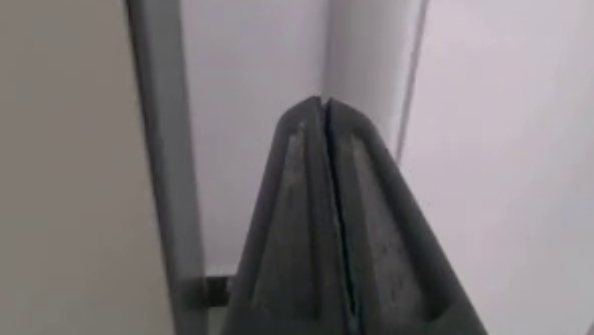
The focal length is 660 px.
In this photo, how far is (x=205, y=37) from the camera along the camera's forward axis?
75.6 centimetres

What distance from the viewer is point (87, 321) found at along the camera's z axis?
628 mm

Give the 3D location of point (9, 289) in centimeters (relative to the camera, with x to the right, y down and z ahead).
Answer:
(-26.1, 11.1, 58.6)

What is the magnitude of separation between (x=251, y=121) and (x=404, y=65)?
40.6 centimetres

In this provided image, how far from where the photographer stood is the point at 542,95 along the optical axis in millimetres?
491

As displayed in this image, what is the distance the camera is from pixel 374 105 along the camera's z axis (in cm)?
55.0

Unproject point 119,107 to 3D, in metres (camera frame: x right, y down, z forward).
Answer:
(-0.125, -0.042, 0.456)

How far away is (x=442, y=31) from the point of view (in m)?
0.44

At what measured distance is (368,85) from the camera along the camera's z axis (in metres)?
0.56

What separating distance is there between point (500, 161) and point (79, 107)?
1.075ft

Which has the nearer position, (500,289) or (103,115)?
(103,115)

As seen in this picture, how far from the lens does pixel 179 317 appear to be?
63.5 centimetres

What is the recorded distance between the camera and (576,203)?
0.58 metres

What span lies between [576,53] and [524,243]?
0.687 feet

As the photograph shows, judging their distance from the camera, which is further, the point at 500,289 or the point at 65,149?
the point at 500,289

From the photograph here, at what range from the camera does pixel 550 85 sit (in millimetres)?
486

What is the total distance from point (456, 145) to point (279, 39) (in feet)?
1.05

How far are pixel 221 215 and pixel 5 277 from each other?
1.357ft

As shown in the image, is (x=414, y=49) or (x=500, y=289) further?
(x=500, y=289)

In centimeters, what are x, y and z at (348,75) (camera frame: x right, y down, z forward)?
(5.0, -9.2, 65.8)

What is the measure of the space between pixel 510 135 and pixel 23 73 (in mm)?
361
